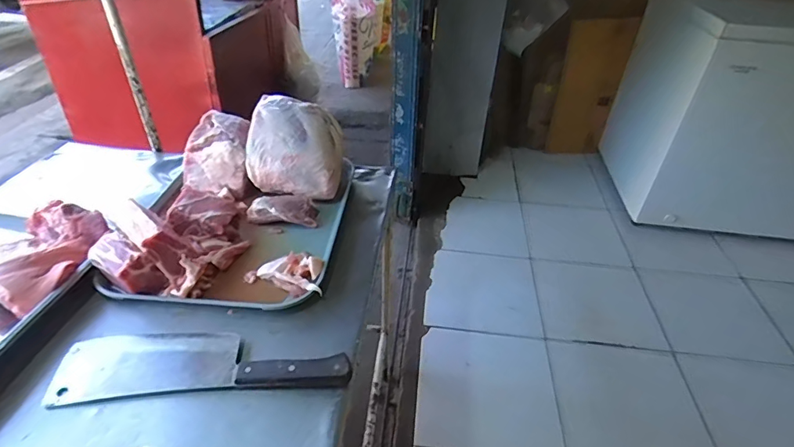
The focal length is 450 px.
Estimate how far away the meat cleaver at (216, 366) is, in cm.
56.6
